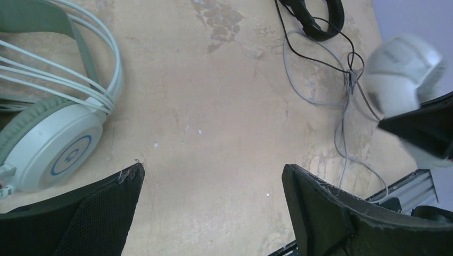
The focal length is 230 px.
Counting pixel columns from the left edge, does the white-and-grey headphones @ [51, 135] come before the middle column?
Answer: Yes.
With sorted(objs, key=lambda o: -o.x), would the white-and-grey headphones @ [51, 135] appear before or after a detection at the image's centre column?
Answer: After.
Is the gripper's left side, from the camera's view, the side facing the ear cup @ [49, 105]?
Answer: Yes.
